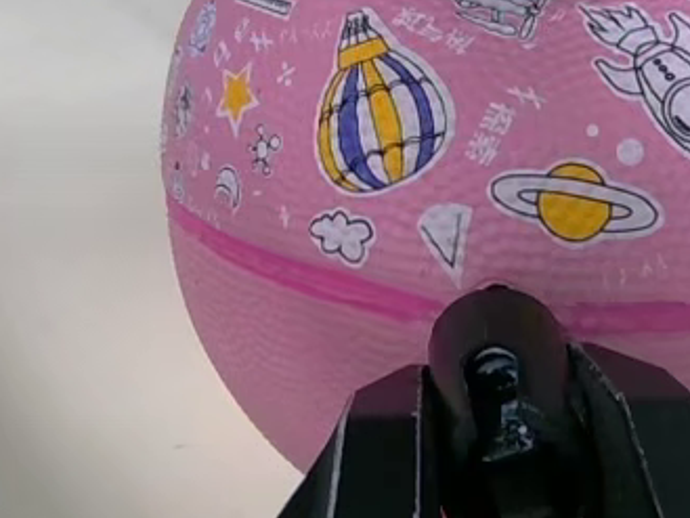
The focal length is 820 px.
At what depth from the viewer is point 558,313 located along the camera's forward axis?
0.104 meters

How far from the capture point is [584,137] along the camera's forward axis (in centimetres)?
10.3

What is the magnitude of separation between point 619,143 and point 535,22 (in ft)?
0.066

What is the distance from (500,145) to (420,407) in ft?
0.128

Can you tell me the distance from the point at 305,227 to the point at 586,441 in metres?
0.054

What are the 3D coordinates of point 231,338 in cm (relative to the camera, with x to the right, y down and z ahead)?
(-1.9, 1.4, 14.0)

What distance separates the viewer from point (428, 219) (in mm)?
108

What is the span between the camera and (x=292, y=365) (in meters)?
0.129

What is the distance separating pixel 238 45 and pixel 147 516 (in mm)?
132

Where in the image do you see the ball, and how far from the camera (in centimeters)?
(588,152), 10.2 centimeters

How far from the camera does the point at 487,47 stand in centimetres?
10.9

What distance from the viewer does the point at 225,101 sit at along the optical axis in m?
0.129

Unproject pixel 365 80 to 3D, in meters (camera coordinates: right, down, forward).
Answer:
(0.003, -0.024, 0.115)

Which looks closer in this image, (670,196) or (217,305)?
(670,196)

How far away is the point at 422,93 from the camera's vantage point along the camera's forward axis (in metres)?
0.111

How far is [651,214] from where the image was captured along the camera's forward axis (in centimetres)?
10.1

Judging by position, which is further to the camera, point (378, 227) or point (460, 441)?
point (378, 227)

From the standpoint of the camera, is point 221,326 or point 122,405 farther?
point 122,405

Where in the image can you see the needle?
[496, 397]
